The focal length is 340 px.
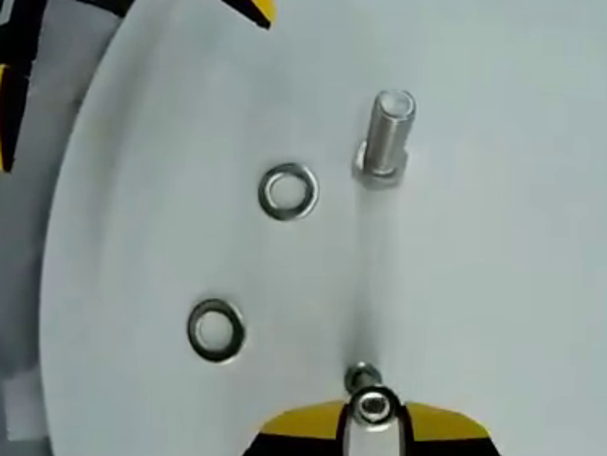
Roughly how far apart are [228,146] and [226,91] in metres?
0.046

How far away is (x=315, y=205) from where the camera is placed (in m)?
0.197

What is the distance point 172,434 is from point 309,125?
0.208 meters

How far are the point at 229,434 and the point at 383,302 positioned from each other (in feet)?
0.384

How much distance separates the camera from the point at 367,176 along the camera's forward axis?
0.190m

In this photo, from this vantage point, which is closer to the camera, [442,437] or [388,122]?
[442,437]

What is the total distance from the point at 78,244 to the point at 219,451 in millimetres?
168

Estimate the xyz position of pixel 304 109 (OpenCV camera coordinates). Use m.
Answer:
(-0.001, -0.077, 0.215)

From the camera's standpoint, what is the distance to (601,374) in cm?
14.9

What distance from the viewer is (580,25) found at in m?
0.228

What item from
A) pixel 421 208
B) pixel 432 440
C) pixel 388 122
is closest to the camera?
pixel 432 440

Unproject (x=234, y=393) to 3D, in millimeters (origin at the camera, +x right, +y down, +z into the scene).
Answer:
(-41, 91, 175)

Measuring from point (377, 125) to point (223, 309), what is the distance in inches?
4.95

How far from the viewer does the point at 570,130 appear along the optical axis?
0.643ft

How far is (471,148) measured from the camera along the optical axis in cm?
19.8

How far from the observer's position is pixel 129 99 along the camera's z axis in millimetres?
238

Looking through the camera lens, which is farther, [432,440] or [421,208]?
[421,208]

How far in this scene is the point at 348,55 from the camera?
0.225 m

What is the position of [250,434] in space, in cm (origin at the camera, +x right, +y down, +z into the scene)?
(-3.4, 11.4, 16.8)

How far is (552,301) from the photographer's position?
167 mm

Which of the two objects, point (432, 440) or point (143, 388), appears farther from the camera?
point (143, 388)

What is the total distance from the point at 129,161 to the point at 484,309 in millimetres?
251

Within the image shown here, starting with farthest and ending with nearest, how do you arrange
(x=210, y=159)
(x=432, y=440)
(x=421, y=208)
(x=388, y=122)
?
1. (x=210, y=159)
2. (x=421, y=208)
3. (x=388, y=122)
4. (x=432, y=440)
